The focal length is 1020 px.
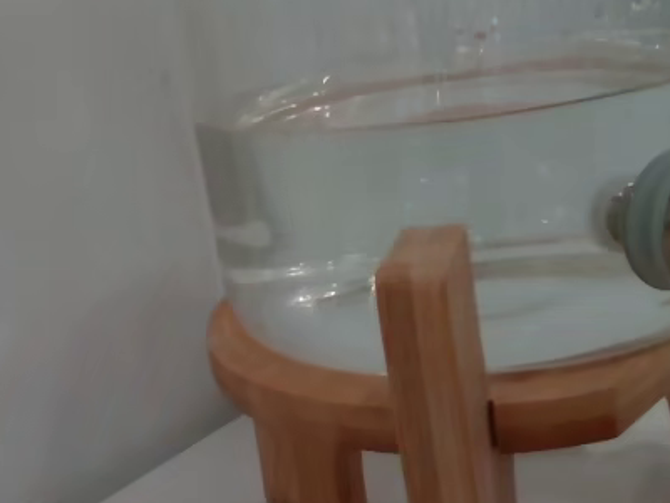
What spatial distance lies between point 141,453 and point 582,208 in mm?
266

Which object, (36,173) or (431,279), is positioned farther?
(36,173)

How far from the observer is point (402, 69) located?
0.805 ft

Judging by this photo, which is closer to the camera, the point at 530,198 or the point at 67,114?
the point at 530,198

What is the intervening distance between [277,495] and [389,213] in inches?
6.98

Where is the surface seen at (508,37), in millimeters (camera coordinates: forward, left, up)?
(235, -40, 49)

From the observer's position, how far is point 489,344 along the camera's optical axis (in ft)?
0.819

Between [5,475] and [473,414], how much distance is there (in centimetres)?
23.9

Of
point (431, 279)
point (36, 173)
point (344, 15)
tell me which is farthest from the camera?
point (36, 173)

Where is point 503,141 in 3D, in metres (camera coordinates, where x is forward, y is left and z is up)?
(0.242, -0.039, 0.026)

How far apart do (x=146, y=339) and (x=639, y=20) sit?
0.271 metres

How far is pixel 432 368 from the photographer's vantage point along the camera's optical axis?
21.0 centimetres

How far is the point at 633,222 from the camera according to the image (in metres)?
0.240

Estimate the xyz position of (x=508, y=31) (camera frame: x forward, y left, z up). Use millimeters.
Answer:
(235, -40, 51)

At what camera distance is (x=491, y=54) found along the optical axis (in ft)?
0.777

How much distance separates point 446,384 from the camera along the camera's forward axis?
0.212m

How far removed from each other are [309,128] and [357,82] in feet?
0.057

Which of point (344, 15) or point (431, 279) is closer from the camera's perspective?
point (431, 279)

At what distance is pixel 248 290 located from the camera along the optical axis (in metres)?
0.280

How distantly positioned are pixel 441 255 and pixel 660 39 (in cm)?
7.6

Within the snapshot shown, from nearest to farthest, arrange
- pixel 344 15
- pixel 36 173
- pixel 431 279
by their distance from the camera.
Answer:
pixel 431 279 → pixel 344 15 → pixel 36 173

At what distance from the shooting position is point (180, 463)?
17.49 inches

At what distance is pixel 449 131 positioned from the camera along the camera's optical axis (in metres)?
0.243
